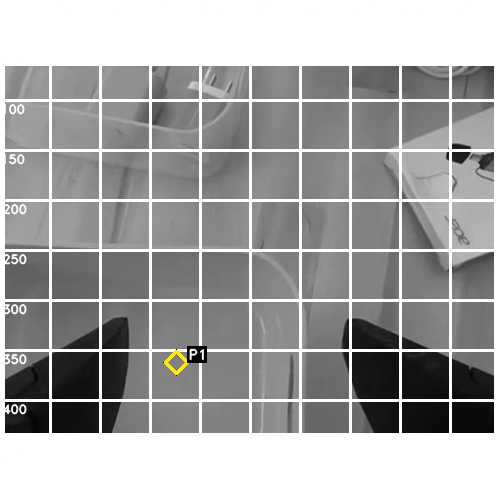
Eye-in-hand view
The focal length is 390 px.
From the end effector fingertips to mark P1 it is 15.6 centimeters.
